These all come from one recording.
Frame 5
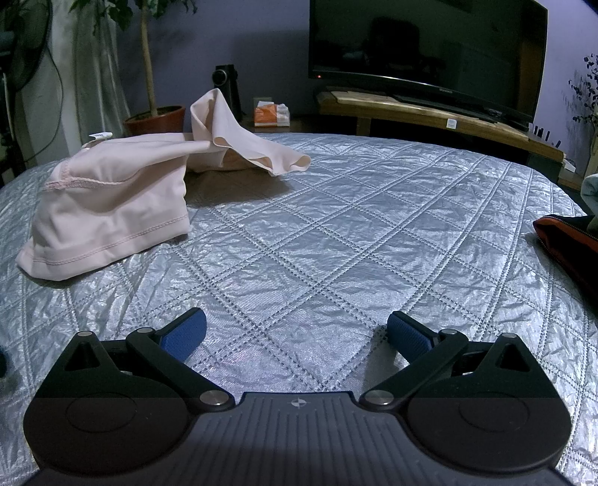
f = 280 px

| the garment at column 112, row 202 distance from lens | 17.7 centimeters |
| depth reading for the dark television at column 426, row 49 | 75.0 centimeters |
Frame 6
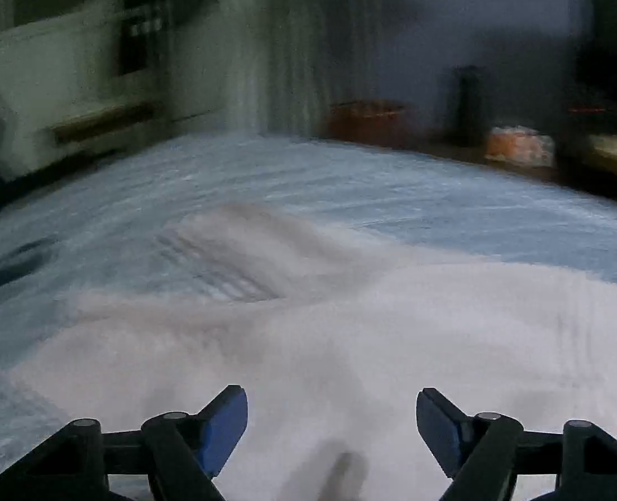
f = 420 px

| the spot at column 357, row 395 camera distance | 23.4 centimeters |
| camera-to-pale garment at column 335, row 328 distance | 28.8 centimeters |
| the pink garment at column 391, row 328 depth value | 28.4 centimeters |
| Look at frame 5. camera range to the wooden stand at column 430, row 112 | 78.0 centimeters |
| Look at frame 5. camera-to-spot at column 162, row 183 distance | 19.5 centimeters |
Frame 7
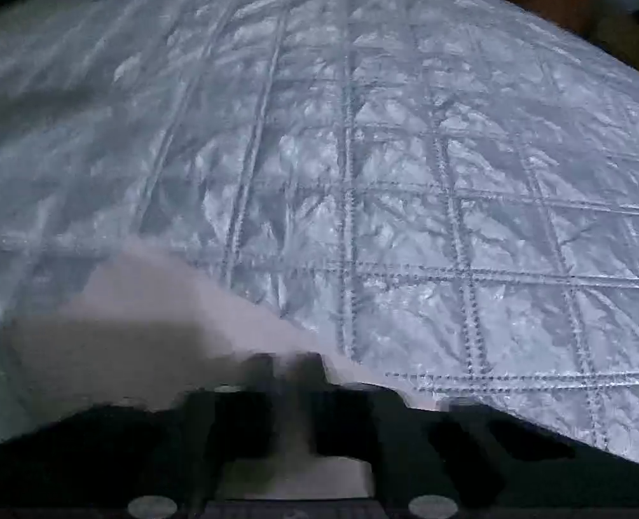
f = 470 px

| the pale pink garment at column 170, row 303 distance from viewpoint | 20.0 centimeters |
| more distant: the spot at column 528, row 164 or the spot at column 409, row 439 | the spot at column 528, row 164 |
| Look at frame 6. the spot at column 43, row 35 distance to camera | 179.3 centimeters |
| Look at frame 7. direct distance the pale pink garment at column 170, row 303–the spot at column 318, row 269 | 6.7 centimeters |
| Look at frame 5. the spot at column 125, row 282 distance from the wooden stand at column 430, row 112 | 96.3 centimeters |
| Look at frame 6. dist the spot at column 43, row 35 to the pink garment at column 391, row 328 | 255.4 centimeters |
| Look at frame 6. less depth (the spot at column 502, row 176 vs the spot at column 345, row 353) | the spot at column 345, row 353 |
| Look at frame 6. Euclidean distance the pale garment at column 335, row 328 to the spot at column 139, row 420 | 14.6 centimeters |
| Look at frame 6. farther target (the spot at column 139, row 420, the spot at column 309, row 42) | the spot at column 309, row 42 |
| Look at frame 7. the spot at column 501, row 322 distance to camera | 19.4 centimeters |
